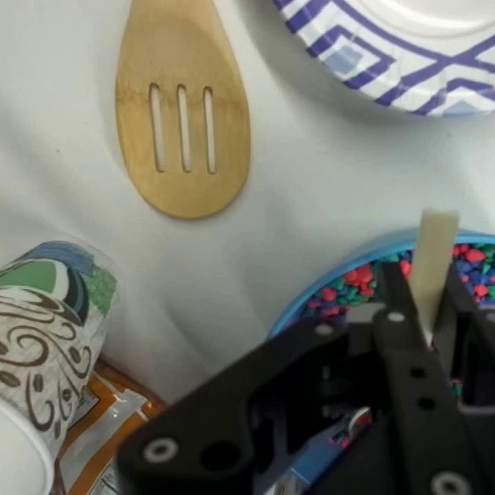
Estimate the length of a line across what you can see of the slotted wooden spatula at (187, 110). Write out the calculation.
True span ~ 5.9 cm
Endpoints: (115, 110), (248, 110)
Apparent span = 248 - 115 = 133 px
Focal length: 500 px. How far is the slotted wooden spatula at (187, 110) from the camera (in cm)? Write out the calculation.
Depth = focal length * true span / apparent span = 500 * 5.9 / 133 = 22.2 cm
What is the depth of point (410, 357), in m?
0.103
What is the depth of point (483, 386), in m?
0.117
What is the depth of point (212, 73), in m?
0.219
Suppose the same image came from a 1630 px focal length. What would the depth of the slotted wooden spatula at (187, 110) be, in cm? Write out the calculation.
Depth = focal length * true span / apparent span = 1630 * 5.9 / 133 = 72.3 cm
